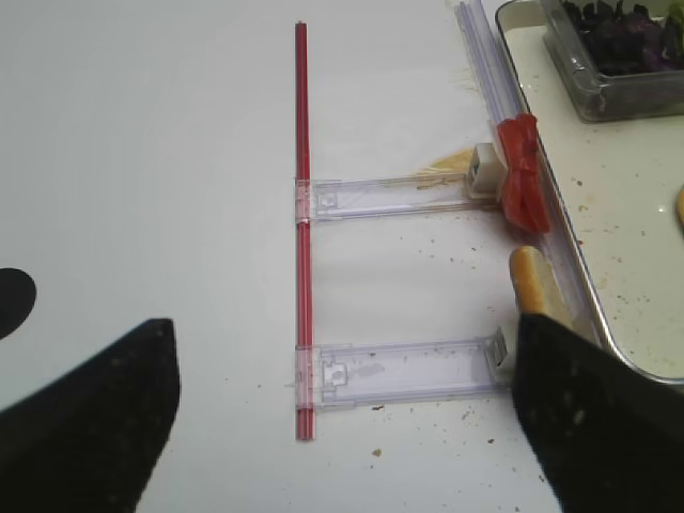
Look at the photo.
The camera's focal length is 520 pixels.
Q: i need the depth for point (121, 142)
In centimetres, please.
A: 45.9 centimetres.
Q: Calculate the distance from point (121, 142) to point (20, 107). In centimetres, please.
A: 11.8 centimetres.
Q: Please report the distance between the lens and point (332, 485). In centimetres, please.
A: 29.9 centimetres.
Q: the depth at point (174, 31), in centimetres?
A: 54.2 centimetres.
